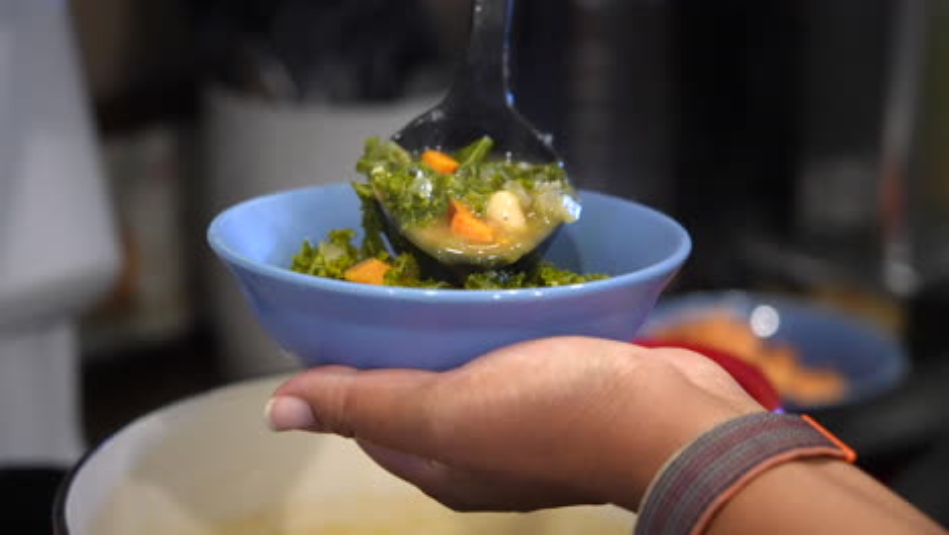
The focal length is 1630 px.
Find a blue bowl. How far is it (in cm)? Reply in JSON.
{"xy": [441, 311], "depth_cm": 49.3}
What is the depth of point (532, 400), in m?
0.502
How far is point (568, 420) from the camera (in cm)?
50.6
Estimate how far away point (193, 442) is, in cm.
57.2
